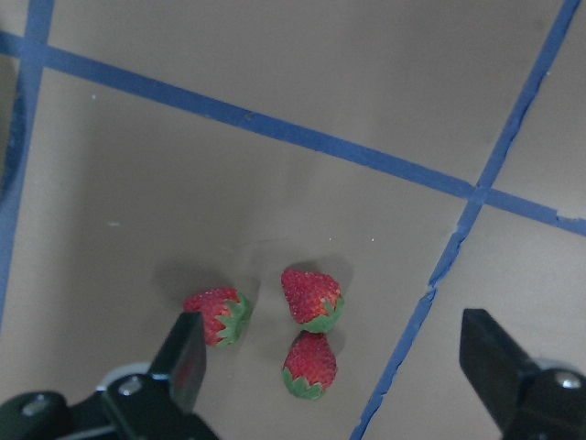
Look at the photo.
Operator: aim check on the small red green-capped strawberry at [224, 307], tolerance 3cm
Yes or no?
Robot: no
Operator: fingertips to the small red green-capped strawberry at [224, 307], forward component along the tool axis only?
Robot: About 60mm.
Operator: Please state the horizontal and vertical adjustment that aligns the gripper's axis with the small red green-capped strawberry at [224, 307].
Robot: 52mm to the left, 21mm down.
